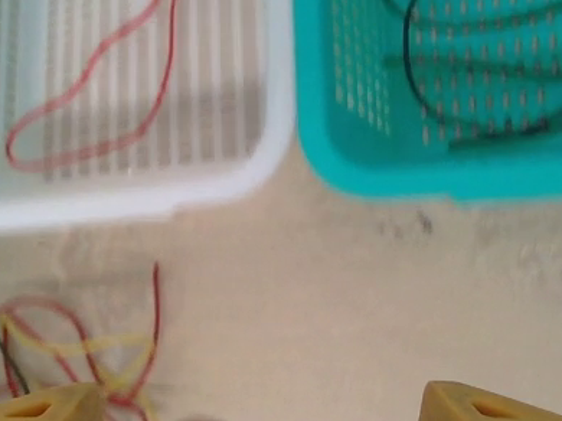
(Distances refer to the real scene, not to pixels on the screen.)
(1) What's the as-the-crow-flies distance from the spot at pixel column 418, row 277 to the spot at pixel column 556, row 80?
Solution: 13.3 centimeters
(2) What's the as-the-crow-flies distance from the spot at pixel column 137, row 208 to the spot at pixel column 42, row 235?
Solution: 17.5 centimeters
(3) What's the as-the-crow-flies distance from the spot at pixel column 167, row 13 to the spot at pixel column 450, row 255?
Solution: 25.0 centimeters
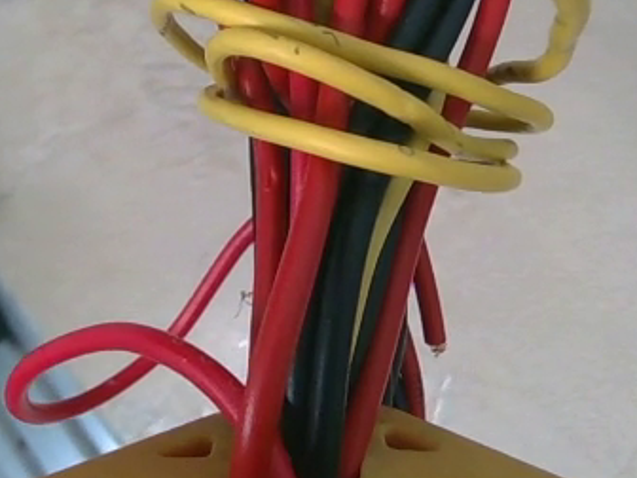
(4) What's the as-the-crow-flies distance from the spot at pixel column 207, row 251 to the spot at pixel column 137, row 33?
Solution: 12.0 centimeters
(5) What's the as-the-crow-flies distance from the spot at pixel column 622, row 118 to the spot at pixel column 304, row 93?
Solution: 23.3 centimeters
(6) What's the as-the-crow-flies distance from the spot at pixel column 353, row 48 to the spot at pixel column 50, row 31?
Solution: 36.5 centimeters
